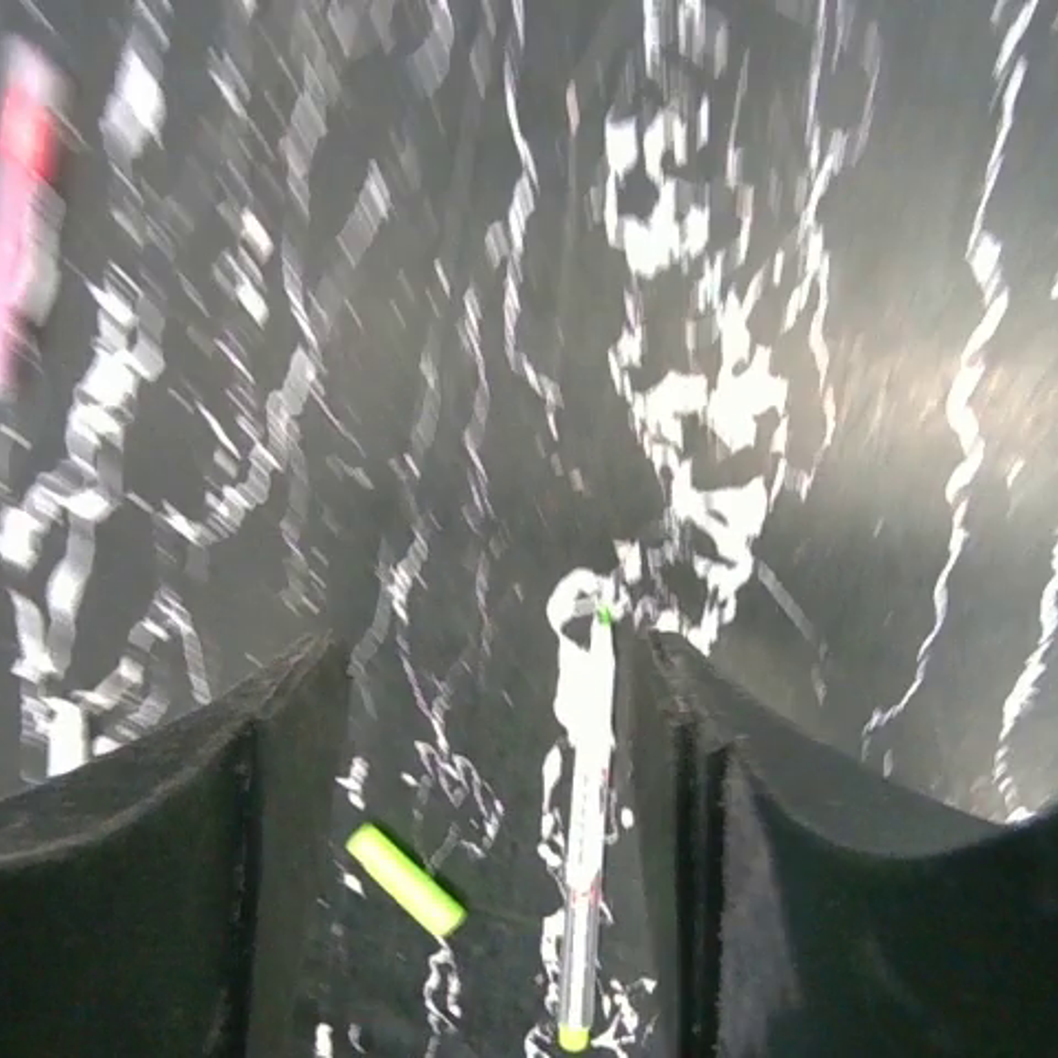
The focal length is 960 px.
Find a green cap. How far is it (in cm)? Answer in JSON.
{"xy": [404, 878], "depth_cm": 30.3}
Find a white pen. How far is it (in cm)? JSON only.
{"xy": [585, 838], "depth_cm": 29.1}
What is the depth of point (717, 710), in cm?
10.6
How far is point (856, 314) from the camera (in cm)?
26.2
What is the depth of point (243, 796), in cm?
9.1
